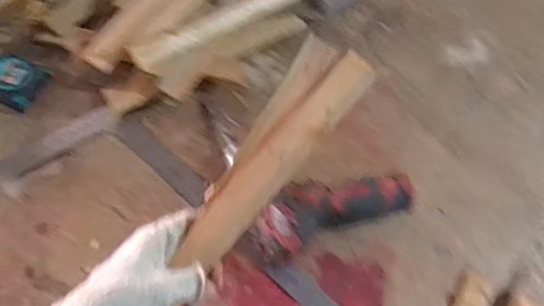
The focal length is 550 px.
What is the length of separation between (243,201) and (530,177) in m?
0.409

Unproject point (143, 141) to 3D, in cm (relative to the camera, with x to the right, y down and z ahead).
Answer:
(-16.2, -1.4, 69.8)

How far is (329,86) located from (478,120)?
32.3cm

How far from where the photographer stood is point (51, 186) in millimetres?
663

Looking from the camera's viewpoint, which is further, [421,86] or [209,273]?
[421,86]

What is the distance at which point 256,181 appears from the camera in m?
0.487

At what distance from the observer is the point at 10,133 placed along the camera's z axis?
68.6 centimetres

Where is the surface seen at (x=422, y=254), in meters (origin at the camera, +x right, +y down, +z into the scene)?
(0.178, 0.120, 0.658)

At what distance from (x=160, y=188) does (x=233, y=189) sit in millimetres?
227

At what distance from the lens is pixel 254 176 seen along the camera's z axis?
48.8 cm

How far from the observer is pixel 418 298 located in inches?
25.53

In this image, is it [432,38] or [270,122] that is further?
[432,38]

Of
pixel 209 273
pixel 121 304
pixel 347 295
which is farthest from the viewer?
pixel 347 295

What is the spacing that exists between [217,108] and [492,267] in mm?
386

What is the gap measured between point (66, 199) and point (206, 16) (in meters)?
0.283

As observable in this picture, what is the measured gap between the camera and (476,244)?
0.665 meters

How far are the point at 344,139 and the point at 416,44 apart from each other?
0.568ft

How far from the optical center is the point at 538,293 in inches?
25.16

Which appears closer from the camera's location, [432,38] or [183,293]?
[183,293]

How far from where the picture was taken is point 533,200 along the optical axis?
2.248 ft

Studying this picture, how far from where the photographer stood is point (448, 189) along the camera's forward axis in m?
0.695

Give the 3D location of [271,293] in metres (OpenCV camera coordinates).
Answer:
(0.000, 0.161, 0.638)

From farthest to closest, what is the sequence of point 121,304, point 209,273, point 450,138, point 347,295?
point 450,138, point 347,295, point 209,273, point 121,304
